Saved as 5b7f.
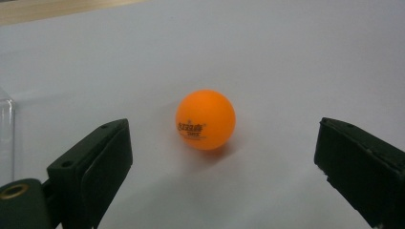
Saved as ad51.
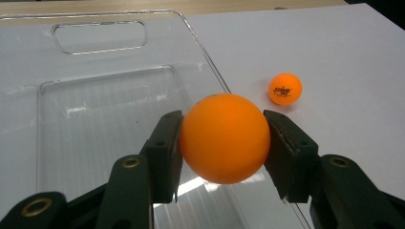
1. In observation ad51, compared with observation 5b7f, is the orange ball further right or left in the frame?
right
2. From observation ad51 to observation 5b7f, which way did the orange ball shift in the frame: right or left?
left
